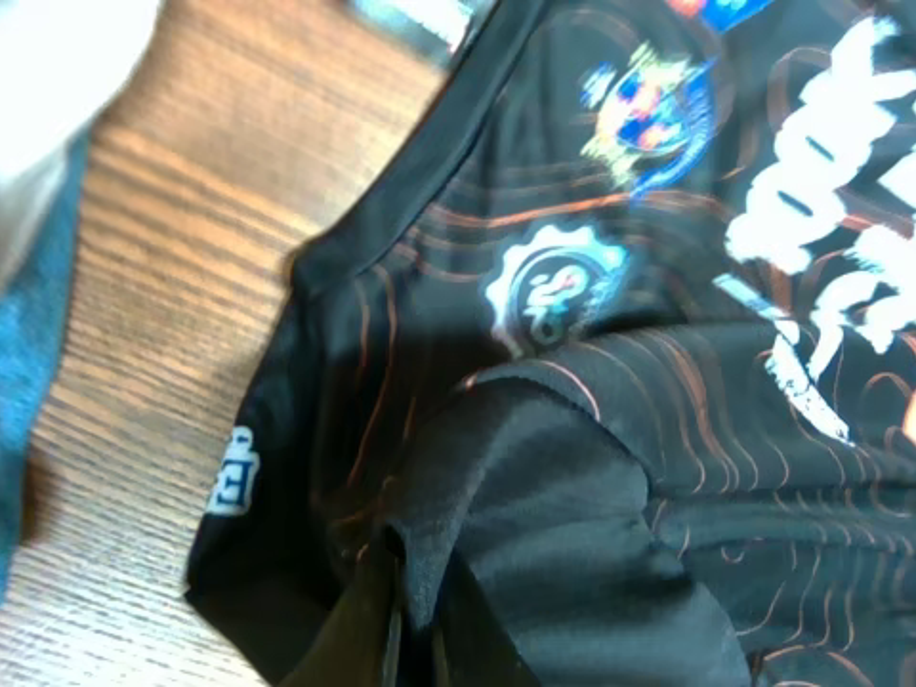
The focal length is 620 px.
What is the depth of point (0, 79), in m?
0.12
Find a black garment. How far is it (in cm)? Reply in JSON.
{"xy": [697, 497], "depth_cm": 20.6}
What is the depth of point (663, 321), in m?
0.21
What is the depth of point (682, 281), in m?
0.21
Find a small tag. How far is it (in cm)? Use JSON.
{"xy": [239, 464], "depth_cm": 18.0}
